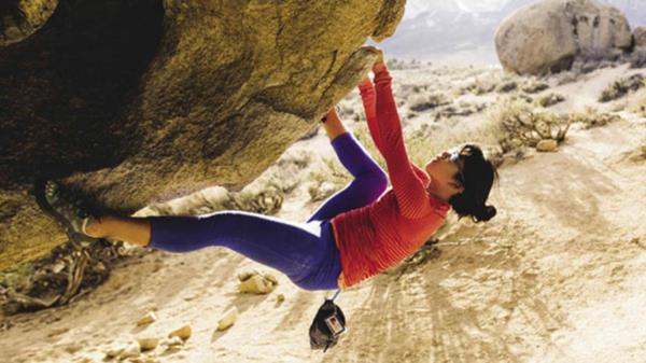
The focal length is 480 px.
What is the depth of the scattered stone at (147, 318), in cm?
496.5
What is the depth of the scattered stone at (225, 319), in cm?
468.8
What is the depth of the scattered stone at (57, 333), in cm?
492.2
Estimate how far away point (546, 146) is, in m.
7.445
